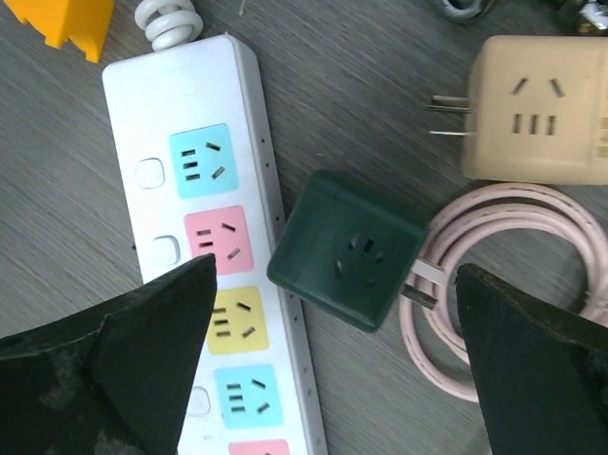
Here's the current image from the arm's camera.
To grab the dark green cube plug located at column 344, row 255 from the side while staying clear of the white power strip located at column 183, row 92, approach from its left or right side, camera's view?
=> Right
Quick one: tapping the dark green cube plug located at column 344, row 255 to move it nearer the white power strip located at column 183, row 92. left or right side, as seen in the image?
=> Right
To set a cup down as far from the tan cube plug located at column 554, row 84 as possible, which side of the image should it go on, right or left?
=> Left
